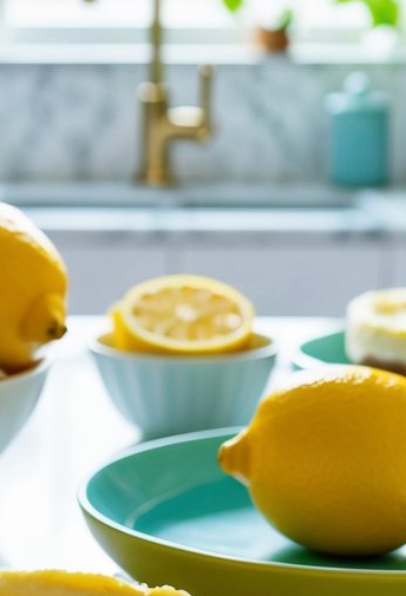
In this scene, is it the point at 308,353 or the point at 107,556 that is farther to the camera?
the point at 308,353

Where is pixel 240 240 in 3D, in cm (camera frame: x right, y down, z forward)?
(7, -10, 278)

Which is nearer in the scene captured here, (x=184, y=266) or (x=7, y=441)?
(x=7, y=441)

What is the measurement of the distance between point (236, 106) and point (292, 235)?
81 centimetres

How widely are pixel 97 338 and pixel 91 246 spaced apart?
1549mm

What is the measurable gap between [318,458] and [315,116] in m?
2.72

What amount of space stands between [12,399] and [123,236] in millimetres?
1787

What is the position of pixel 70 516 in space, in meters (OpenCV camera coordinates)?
(-0.09, 0.14, 1.03)

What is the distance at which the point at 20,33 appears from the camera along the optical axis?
3658mm

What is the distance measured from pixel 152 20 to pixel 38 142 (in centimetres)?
47

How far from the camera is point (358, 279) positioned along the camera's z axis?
281cm

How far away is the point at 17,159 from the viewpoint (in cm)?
354

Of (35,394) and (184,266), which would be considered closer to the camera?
(35,394)

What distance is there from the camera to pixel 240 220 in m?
2.89

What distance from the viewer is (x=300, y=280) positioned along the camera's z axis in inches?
110

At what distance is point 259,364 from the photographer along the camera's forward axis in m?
1.19

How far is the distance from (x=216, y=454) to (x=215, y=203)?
234cm

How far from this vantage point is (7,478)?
1.12m

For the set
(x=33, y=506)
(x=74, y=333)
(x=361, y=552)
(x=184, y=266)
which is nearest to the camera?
(x=361, y=552)

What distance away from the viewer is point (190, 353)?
1.18 m

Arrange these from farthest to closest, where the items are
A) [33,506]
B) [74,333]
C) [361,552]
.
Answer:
[74,333]
[33,506]
[361,552]

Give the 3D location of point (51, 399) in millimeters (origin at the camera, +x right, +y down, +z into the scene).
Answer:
(-132, 88, 1361)

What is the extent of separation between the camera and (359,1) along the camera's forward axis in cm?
351
